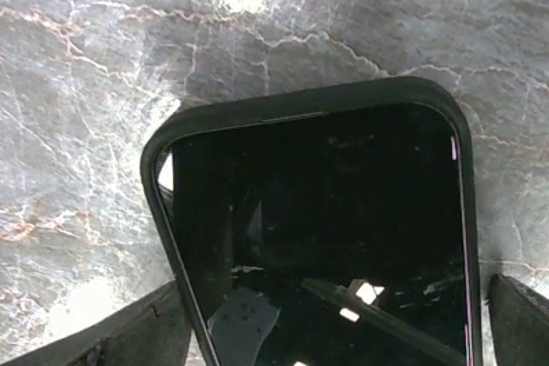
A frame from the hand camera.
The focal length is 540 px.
Prompt: Is the all-black flat rectangle at pixel (x=325, y=305) within a radius of 3 centimetres around the gripper fingertips?
Response: Yes.

